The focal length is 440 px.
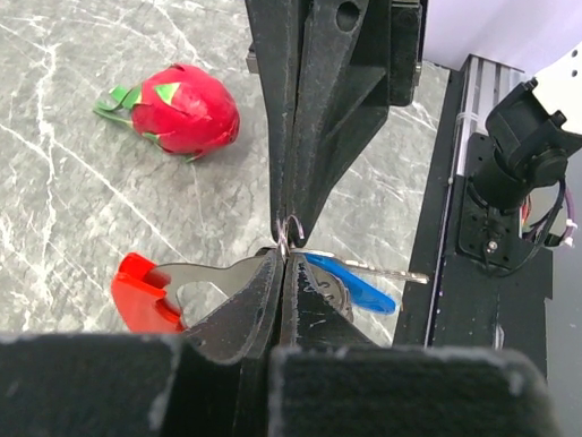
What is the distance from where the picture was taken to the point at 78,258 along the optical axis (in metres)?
0.422

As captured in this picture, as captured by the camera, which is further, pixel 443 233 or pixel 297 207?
pixel 443 233

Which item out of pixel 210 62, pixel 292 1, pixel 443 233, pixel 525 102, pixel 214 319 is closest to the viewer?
pixel 214 319

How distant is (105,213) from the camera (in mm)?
452

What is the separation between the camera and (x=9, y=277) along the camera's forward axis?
40.2 cm

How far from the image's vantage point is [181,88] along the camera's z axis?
1.418ft

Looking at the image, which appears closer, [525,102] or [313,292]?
[313,292]

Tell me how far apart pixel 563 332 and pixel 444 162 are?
0.241m

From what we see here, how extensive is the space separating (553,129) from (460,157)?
0.171 meters

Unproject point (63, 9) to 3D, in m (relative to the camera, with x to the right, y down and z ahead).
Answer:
(-0.318, -0.293, 0.621)

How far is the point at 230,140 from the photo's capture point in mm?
467

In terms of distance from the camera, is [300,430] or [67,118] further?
[67,118]

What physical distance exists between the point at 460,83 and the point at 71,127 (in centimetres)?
54.4

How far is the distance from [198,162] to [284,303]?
426mm

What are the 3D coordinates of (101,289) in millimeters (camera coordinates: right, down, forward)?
(-172, 64, 409)

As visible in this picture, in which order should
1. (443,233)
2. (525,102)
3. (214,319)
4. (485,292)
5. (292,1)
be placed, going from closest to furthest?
(214,319)
(292,1)
(525,102)
(485,292)
(443,233)

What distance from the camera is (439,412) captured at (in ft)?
0.101

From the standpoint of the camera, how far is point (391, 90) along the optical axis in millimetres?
184

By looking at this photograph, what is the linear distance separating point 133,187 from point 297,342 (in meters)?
0.435

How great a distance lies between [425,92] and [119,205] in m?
0.447

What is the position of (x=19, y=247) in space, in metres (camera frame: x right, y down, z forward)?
(-0.253, 0.027, 0.420)

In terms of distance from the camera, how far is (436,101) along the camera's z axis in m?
0.630

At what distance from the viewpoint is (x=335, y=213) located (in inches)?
19.43
